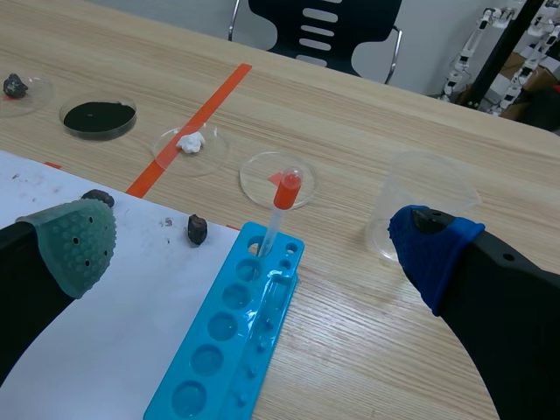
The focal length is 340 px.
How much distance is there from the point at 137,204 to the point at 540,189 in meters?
0.513

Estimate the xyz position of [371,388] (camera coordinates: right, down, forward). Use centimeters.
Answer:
(6.9, 14.4, 27.1)

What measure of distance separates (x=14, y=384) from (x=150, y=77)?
42.0 cm

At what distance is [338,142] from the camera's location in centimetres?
46.6

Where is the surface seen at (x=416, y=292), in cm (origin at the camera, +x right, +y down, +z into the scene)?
(12.7, 8.2, 33.2)

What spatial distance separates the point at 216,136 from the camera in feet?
1.452

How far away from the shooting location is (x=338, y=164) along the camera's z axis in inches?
17.24

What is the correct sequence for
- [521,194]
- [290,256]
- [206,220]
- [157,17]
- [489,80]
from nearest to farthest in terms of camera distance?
[290,256] < [206,220] < [521,194] < [157,17] < [489,80]

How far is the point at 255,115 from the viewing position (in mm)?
483

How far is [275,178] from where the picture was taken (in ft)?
1.333

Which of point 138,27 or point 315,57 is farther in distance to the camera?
point 315,57

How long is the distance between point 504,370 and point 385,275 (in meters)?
0.276

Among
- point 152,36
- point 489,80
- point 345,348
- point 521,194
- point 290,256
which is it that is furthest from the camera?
point 489,80

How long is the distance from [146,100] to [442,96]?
173.8cm

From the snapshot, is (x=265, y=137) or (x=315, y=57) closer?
(x=265, y=137)

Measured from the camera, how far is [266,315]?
0.265 meters

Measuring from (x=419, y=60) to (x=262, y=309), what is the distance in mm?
1858

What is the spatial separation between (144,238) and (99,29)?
463 mm

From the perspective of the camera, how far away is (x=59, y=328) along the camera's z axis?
269 mm

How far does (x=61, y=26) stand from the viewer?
575 mm

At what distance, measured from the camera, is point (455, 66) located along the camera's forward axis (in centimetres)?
168.3

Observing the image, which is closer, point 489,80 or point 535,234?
point 535,234

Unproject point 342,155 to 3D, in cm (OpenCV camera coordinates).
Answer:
(7.5, -7.0, 45.1)
